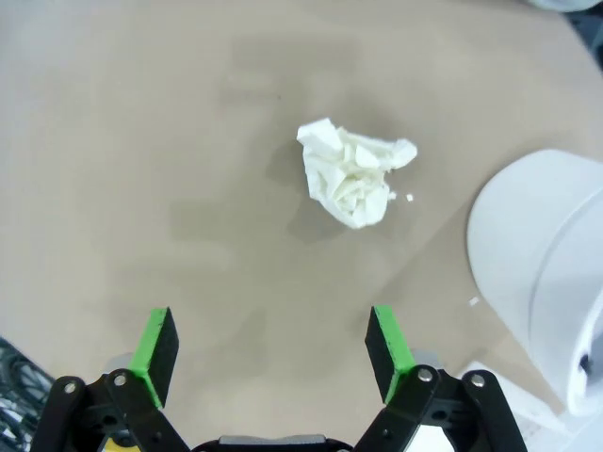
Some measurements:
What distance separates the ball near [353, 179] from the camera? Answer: 196 mm.
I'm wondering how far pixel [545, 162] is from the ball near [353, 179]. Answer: 139 mm.
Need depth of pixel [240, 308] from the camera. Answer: 260 mm.
